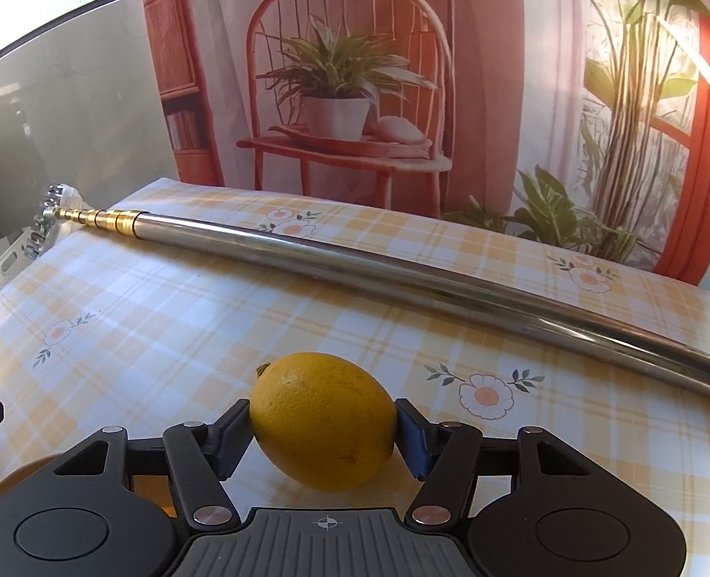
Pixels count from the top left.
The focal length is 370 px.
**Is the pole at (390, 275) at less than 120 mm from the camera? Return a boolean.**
False

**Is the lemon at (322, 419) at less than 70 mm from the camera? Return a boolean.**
False

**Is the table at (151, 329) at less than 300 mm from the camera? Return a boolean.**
True

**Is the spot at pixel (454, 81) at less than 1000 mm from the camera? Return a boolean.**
True

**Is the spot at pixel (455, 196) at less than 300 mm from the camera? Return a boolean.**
False

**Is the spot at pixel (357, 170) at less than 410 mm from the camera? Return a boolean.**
False

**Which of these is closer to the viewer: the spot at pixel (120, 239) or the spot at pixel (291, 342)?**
spot at pixel (291, 342)

